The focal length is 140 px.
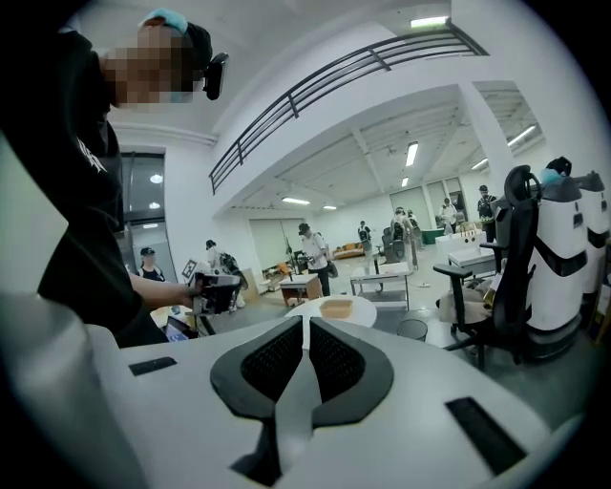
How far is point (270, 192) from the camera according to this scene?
3796 mm

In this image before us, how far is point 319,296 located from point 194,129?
532.5 centimetres

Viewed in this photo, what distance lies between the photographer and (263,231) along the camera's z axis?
5135 mm

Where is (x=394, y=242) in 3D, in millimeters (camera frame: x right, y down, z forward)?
(1932, -95, 2852)

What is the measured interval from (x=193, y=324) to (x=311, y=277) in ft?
8.266

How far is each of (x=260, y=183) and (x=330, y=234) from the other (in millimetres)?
4021

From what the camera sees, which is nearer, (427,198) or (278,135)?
(278,135)

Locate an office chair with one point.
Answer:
(516, 258)

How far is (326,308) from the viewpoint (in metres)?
0.705

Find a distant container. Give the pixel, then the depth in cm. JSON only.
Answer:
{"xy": [335, 308], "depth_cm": 67.6}

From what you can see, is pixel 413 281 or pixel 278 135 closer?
pixel 278 135

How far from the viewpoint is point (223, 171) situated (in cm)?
311.9

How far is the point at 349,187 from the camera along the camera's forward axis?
4804 millimetres

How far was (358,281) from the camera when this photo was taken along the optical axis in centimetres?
172.7

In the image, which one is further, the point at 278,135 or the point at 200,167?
the point at 200,167

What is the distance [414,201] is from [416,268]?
3072 millimetres

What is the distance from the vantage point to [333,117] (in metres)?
1.440

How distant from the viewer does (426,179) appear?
4.211 meters

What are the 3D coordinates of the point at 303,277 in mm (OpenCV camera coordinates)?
(-47, 525, 2406)
